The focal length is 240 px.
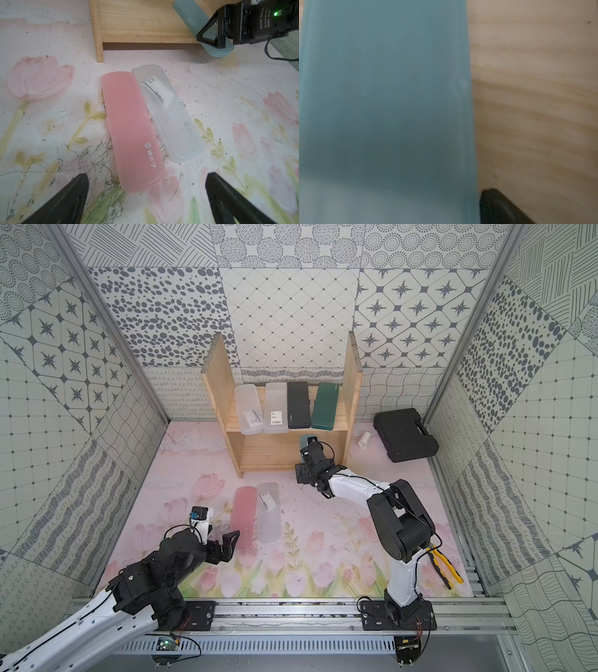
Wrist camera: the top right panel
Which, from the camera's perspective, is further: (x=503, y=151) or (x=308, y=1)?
(x=503, y=151)

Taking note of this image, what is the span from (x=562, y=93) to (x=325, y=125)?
0.367 feet

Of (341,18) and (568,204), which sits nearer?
(341,18)

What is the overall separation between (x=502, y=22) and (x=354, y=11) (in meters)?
0.079

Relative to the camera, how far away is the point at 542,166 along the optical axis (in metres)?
0.132

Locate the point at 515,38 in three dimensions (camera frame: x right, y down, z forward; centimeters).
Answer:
(3.3, -3.6, 13.8)

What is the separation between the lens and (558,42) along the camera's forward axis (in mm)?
145

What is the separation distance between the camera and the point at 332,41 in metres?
0.092

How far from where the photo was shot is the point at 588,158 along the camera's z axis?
13.8 cm

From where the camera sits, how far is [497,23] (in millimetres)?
137

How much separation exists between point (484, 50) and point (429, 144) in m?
0.059

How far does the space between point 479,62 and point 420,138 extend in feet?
0.174

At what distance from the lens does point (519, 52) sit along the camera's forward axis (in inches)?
5.41

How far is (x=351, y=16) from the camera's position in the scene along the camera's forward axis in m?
0.096

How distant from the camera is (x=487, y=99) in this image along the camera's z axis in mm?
129

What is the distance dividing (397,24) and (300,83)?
4.8cm

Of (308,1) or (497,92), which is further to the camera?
(497,92)

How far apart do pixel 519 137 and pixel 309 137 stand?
93mm

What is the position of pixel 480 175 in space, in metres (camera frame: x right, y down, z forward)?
(0.012, 0.025, 0.123)

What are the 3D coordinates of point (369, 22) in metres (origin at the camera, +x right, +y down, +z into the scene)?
(-0.033, -0.036, 0.098)

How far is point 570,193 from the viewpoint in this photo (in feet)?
0.438
